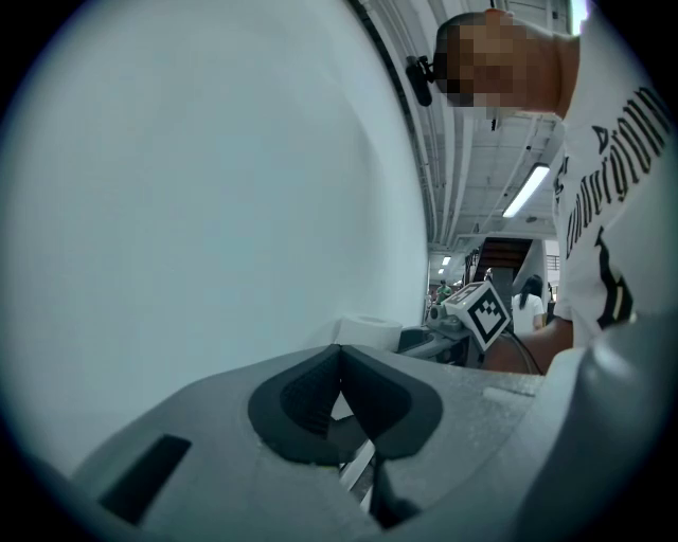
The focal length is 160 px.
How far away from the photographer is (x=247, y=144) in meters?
0.096

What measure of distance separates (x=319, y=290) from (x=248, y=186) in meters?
0.128

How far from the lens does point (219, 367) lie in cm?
8.9

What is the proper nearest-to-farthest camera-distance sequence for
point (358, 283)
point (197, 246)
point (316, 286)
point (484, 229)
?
point (197, 246), point (316, 286), point (358, 283), point (484, 229)

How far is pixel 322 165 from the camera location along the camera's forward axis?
6.88 inches

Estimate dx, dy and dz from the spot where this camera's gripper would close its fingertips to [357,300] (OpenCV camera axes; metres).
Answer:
(0.023, 0.002, 0.167)

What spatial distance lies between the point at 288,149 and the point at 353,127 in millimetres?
193

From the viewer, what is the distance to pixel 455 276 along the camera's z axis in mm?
4646

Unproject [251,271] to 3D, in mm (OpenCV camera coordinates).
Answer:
(-68, 2, 114)

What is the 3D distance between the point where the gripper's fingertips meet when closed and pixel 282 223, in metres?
0.114

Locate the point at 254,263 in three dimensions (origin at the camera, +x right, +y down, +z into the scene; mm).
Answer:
(-66, -4, 116)

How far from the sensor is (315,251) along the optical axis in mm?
175

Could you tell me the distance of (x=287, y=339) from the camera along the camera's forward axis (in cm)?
14.5

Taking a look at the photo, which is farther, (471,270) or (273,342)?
(471,270)

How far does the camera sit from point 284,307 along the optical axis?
14.2cm

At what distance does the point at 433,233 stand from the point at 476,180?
51.54 inches

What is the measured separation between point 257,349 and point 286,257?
3.34 inches

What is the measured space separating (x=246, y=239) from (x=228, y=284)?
35 millimetres

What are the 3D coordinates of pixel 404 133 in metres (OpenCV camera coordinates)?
(0.417, -0.880, 0.815)

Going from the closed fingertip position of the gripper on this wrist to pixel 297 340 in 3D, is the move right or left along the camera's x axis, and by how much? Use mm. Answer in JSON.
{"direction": "left", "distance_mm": 53}

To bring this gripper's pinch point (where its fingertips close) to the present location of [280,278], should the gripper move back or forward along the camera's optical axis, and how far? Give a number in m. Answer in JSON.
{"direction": "forward", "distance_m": 0.027}

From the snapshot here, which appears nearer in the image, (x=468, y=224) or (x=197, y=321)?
(x=197, y=321)

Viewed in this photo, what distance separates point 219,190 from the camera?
0.086m

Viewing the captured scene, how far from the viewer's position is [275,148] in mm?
118

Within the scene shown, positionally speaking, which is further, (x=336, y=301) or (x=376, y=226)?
(x=376, y=226)

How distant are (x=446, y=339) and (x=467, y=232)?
396.2 centimetres

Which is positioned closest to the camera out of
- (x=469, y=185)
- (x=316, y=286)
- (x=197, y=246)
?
(x=197, y=246)
